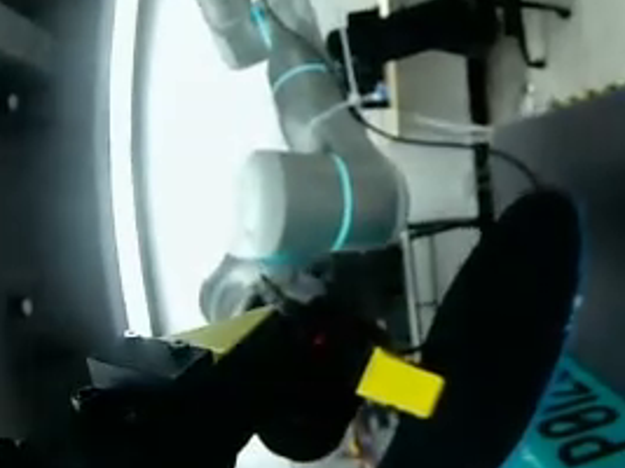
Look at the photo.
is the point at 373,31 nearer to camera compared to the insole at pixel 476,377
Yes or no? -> No
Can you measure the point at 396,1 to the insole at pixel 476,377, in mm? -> Around 2754 mm, point to point.
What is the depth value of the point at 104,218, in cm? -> The point at 104,218 sits about 290.2 cm away.
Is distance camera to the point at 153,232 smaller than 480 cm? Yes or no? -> Yes
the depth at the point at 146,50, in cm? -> It's roughly 328.7 cm from the lens.
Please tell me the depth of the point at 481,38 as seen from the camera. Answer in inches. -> It's about 79.8 in away.
